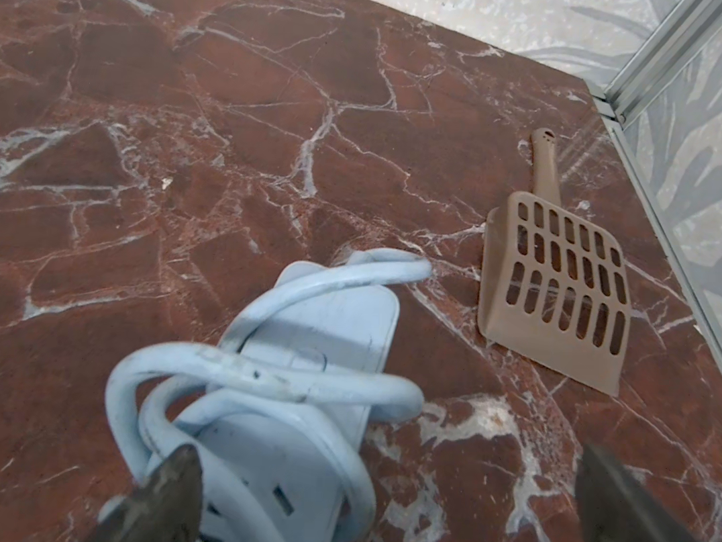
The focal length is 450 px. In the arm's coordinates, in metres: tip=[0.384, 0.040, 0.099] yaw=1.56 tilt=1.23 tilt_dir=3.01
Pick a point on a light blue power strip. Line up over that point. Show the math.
Light blue power strip: at (306, 350)
Where the gripper would land: (345, 500)
Gap right in the image ≈ -0.014 m
Gap up in the image ≈ 0.038 m
Image right, in the arm's axes = (cos(yaw), sin(yaw)) = (cos(1.56), sin(1.56)) = (0.011, 1.000)
Image up, in the arm's axes = (-sin(yaw), cos(yaw)) = (-1.000, 0.011)
Move = gap right × image right + gap up × image up = -0.014 × (0.011, 1.000) + 0.038 × (-1.000, 0.011) = (-0.038, -0.014) m
Goal = tip + move = (0.384, 0.040) + (-0.038, -0.014) = (0.346, 0.026) m
Length of the move = √((-0.038)² + (-0.014)²) = 0.040 m
Lined up before the move (within 0.02 m)? 0.040 ≥ 0.02, so no
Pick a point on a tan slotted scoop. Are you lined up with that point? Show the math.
Tan slotted scoop: at (559, 287)
Where the gripper would land: (345, 500)
Gap right in the image ≈ 0.125 m
Gap up in the image ≈ 0.112 m
Image right, in the arm's axes = (cos(yaw), sin(yaw)) = (cos(1.56), sin(1.56)) = (0.011, 1.000)
Image up, in the arm's axes = (-sin(yaw), cos(yaw)) = (-1.000, 0.011)
Move = gap right × image right + gap up × image up = 0.125 × (0.011, 1.000) + 0.112 × (-1.000, 0.011) = (-0.111, 0.126) m
Goal = tip + move = (0.384, 0.040) + (-0.111, 0.126) = (0.273, 0.166) m
Length of the move = √((-0.111)² + 0.126²) = 0.168 m
Lined up (within 0.02 m)? 0.168 ≥ 0.02, so no
